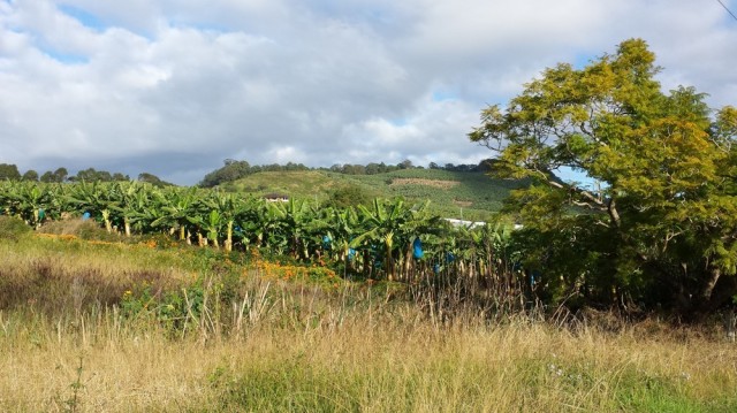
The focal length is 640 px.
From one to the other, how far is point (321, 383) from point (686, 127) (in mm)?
7098

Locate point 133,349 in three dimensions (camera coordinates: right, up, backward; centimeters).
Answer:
(-220, -133, -598)

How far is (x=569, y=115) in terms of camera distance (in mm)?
11000

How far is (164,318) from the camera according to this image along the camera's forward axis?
7.09m

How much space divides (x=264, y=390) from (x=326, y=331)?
1882 mm

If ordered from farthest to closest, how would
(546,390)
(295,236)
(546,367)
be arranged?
1. (295,236)
2. (546,367)
3. (546,390)

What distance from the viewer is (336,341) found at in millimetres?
6223

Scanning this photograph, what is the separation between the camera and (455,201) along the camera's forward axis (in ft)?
245

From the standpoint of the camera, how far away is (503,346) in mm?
6203

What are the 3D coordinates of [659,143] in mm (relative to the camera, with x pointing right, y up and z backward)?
(4351, 948, -9594)

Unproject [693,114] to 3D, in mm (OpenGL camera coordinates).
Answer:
(5404, 1530, -10648)

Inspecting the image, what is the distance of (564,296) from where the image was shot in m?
11.9

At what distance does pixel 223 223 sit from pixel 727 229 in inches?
579

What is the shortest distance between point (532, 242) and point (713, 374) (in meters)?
5.66

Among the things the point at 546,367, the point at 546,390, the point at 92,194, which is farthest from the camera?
the point at 92,194

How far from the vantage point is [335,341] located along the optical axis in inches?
245

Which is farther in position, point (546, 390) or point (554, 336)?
point (554, 336)

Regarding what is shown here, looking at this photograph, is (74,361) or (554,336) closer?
(74,361)

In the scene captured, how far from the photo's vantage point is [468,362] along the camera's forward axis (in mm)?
5613

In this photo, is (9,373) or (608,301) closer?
(9,373)

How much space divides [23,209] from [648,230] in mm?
25254

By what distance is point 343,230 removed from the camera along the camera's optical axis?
18328 millimetres

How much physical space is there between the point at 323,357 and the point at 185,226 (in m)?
16.9
